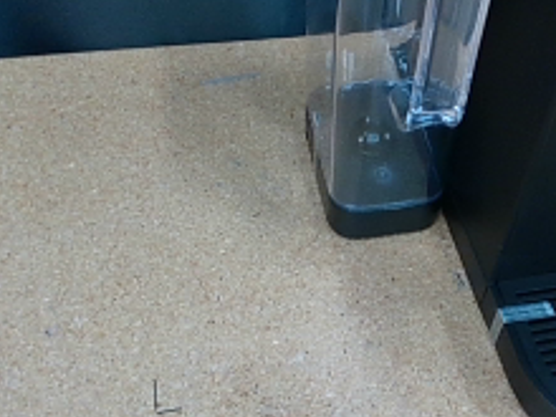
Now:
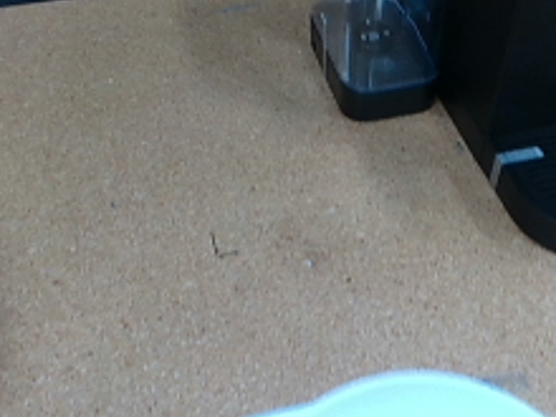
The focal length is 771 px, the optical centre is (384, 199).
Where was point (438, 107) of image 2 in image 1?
[441, 225]
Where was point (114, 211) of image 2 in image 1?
[48, 340]
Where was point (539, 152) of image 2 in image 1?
[549, 310]
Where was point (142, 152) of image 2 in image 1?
[92, 263]
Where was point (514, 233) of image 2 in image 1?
[511, 408]
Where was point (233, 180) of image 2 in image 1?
[191, 308]
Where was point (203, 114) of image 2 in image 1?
[170, 217]
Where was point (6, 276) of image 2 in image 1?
out of view
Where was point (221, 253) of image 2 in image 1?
[161, 410]
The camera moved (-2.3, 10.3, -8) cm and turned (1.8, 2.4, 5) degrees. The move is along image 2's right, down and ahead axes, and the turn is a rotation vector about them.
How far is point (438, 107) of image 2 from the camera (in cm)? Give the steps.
Same point in image 1: (441, 225)
Lens distortion: small
With the camera's turn undone = (441, 225) rotated by (-1.8, -2.4, -5) degrees = (412, 246)
Shift in y = 246 - 107 = 139 px
Pixels from centre = 246 - 199 = 47 px
Depth = (focal length · move down - pixels from centre · move ahead) / shift = (771 · 10.3 - 47 · (-8)) / 139 = (7941.3 - (-376)) / 139 = 8317.3 / 139 = 59.8 cm
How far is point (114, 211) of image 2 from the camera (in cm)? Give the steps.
Same point in image 1: (48, 340)
Lens distortion: small
With the camera's turn undone = (48, 340) rotated by (-1.8, -2.4, -5) degrees = (21, 399)
Shift in y = 399 - 211 = 188 px
Pixels from centre = 399 - 199 = 200 px
Depth = (focal length · move down - pixels from centre · move ahead) / shift = (771 · 10.3 - 200 · (-8)) / 188 = (7941.3 - (-1600)) / 188 = 9541.3 / 188 = 50.8 cm
